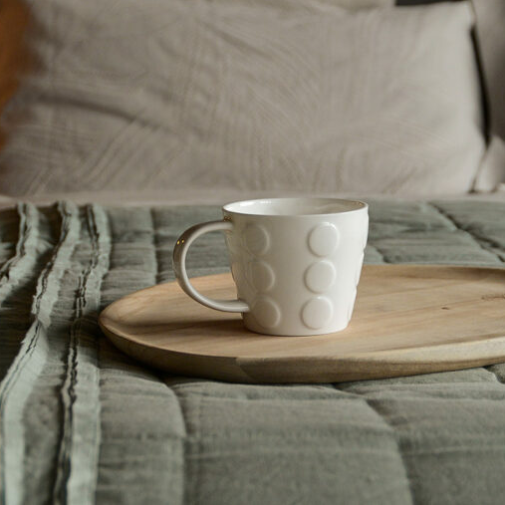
For this image, determine the depth of the beige pillow @ (205, 92). -> around 66.8 inches
So how far is the wooden tray @ (378, 324) from the mug handle @ (182, 267)? -> around 5.0 inches
How far into the scene is the white ceramic cup rim, counting from the camera? -> around 38.7 inches
Please identify which of the spot at (49, 62) and the white mug is nearest the camera. -> the white mug
Depth to the spot at (354, 364), please. -> around 33.9 inches
Tell me the distance from the camera to the mug handle. -> around 37.5 inches
The spot at (418, 157) vs the wooden tray @ (378, 324), which is nearer the lens? -> the wooden tray @ (378, 324)
What's the depth of the spot at (275, 112) in this frame? -> around 66.6 inches
